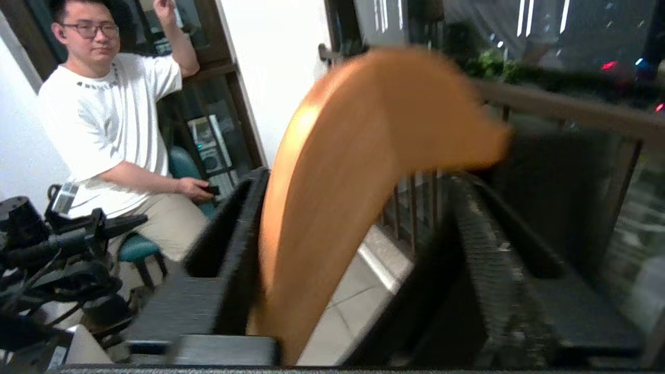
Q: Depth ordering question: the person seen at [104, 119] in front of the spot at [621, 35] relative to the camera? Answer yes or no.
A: no
